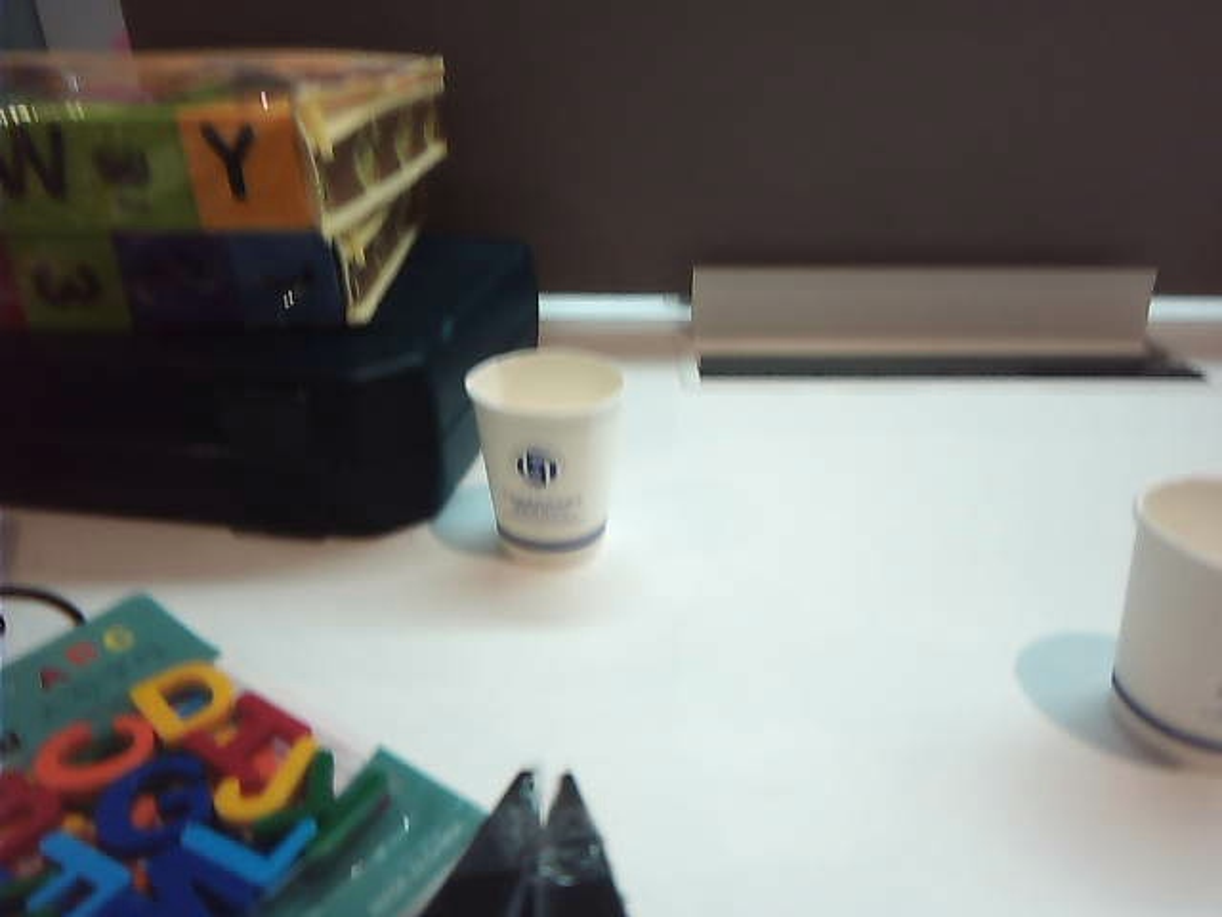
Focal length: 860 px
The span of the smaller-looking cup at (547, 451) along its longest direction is 96 mm.
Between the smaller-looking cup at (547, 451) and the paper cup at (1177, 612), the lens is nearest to the paper cup.
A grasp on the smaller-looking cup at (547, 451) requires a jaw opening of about 59 mm.
